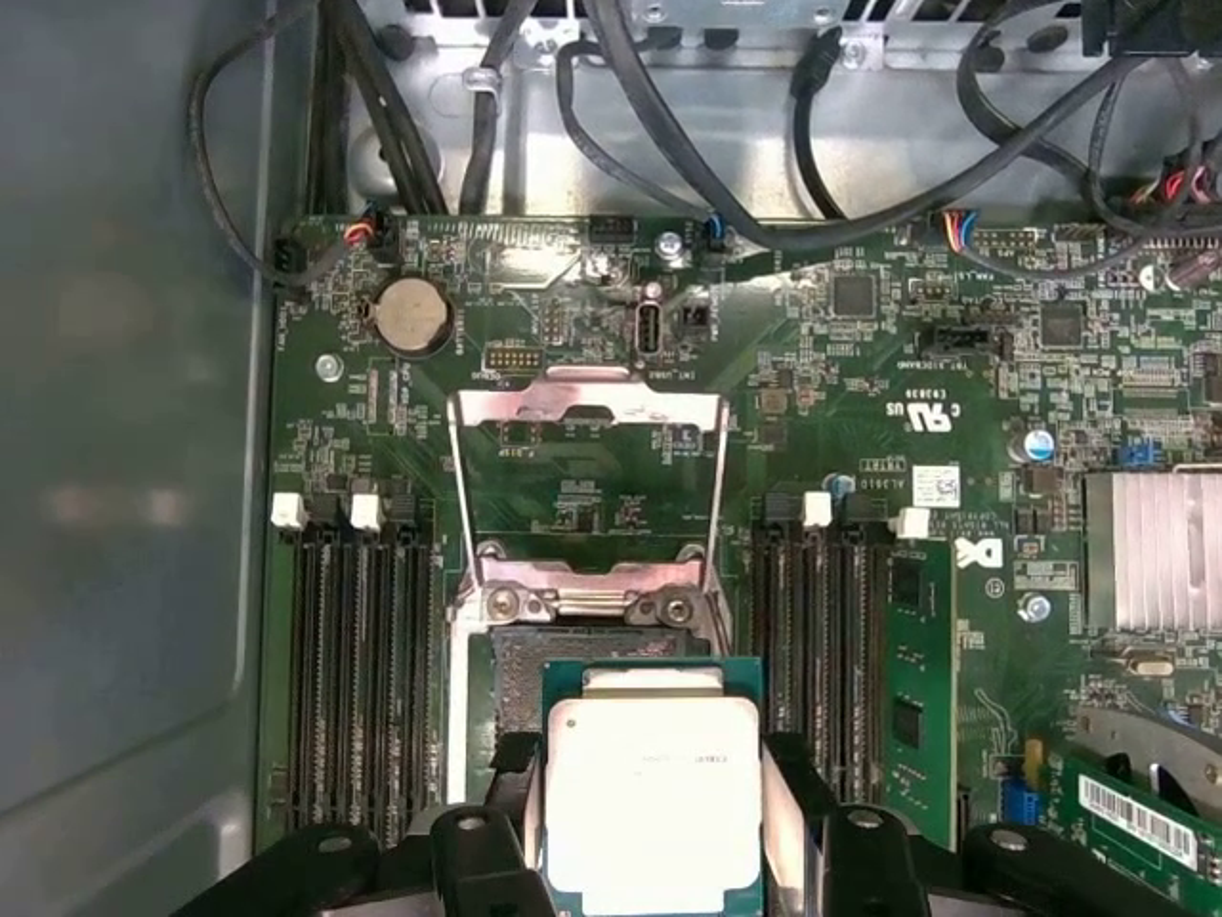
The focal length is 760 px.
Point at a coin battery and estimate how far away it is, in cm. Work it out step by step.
Pixel: (405, 316)
Endpoints: (382, 287), (442, 346)
Apparent size = sqrt((442 - 382)**2 + (346 - 287)**2) = 84 px
Real size ~ 2.3 cm
Depth = focal length * real size / apparent size = 760 * 2.3 / 84 = 20.8 cm
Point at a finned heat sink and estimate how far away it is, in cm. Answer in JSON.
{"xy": [1156, 554], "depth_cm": 19.1}
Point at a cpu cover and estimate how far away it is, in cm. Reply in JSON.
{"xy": [589, 402], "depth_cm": 20.1}
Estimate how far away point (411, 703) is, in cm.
20.4
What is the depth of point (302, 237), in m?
0.213
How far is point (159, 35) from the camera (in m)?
0.161
